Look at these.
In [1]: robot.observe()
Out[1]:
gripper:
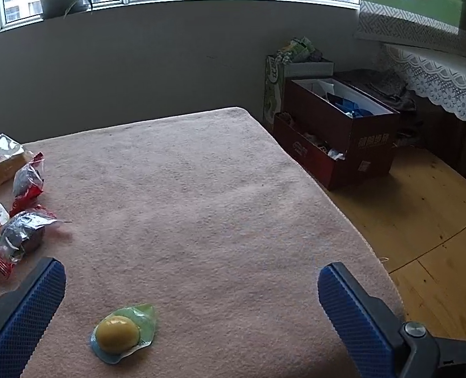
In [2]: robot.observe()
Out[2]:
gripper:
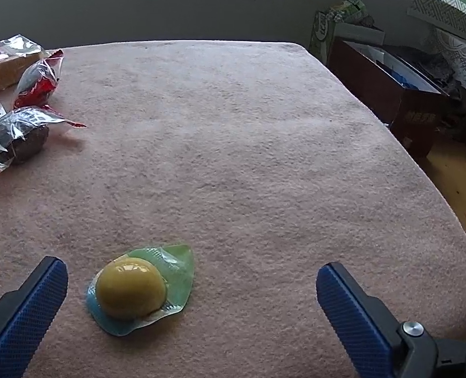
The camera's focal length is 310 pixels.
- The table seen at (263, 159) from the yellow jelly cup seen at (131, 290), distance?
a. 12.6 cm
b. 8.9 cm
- a
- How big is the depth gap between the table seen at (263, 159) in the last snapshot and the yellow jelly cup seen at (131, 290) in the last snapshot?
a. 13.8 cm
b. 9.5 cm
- b
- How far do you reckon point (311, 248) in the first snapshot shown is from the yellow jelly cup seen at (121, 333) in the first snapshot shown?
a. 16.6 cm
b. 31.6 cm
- a
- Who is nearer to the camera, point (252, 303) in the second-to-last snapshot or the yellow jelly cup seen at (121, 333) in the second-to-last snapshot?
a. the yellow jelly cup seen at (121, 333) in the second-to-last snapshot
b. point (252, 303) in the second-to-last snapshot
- a
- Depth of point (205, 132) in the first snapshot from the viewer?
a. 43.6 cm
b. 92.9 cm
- a
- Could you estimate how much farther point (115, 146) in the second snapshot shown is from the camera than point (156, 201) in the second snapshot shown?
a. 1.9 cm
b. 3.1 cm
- b
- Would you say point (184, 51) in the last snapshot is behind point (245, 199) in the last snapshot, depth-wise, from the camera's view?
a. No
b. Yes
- b
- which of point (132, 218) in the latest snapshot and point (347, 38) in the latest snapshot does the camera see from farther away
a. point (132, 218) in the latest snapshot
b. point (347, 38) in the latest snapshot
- b
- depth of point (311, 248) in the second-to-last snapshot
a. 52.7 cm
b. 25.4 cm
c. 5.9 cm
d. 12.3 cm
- b
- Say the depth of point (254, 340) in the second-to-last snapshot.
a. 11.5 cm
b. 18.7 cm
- b
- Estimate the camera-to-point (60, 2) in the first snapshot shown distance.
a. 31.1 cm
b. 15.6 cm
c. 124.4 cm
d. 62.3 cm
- d
